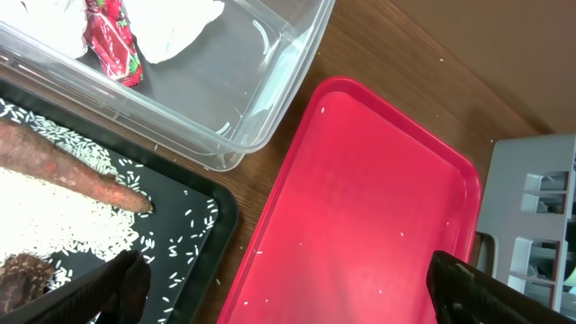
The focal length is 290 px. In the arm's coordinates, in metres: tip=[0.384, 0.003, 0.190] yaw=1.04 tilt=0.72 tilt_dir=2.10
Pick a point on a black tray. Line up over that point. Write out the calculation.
Black tray: pixel (199, 279)
Going straight down, the gripper lands at: (204, 227)
Gap right in the image ≈ -0.002 m
Gap up in the image ≈ -0.045 m
Image right, in the arm's axes = (cos(yaw), sin(yaw)) = (cos(1.04), sin(1.04)) = (0.506, 0.862)
Image up, in the arm's axes = (-sin(yaw), cos(yaw)) = (-0.862, 0.506)
Move = gap right * image right + gap up * image up = -0.002 * (0.506, 0.862) + (-0.045) * (-0.862, 0.506) = (0.038, -0.024) m
Target = tip + move = (0.384, 0.003) + (0.038, -0.024) = (0.422, -0.021) m
Distance to move = sqrt(0.038^2 + (-0.024)^2) = 0.045 m
Lined up before moving (within 0.02 m)? 0.045 >= 0.02, so no
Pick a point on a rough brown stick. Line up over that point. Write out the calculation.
Rough brown stick: pixel (31, 156)
Going straight down, the gripper lands at: (204, 227)
Gap right in the image ≈ -0.126 m
Gap up in the image ≈ 0.053 m
Image right, in the arm's axes = (cos(yaw), sin(yaw)) = (cos(1.04), sin(1.04)) = (0.506, 0.862)
Image up, in the arm's axes = (-sin(yaw), cos(yaw)) = (-0.862, 0.506)
Move = gap right * image right + gap up * image up = -0.126 * (0.506, 0.862) + 0.053 * (-0.862, 0.506) = (-0.109, -0.082) m
Target = tip + move = (0.384, 0.003) + (-0.109, -0.082) = (0.275, -0.079) m
Distance to move = sqrt((-0.109)^2 + (-0.082)^2) = 0.136 m
Lined up before moving (within 0.02 m)? 0.136 >= 0.02, so no
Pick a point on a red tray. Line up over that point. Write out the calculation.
Red tray: pixel (373, 205)
Going straight down, the gripper lands at: (204, 227)
Gap right in the image ≈ 0.198 m
Gap up in the image ≈ 0.024 m
Image right, in the arm's axes = (cos(yaw), sin(yaw)) = (cos(1.04), sin(1.04)) = (0.506, 0.862)
Image up, in the arm's axes = (-sin(yaw), cos(yaw)) = (-0.862, 0.506)
Move = gap right * image right + gap up * image up = 0.198 * (0.506, 0.862) + 0.024 * (-0.862, 0.506) = (0.080, 0.183) m
Target = tip + move = (0.384, 0.003) + (0.080, 0.183) = (0.464, 0.186) m
Distance to move = sqrt(0.080^2 + 0.183^2) = 0.200 m
Lined up before moving (within 0.02 m)? 0.200 >= 0.02, so no
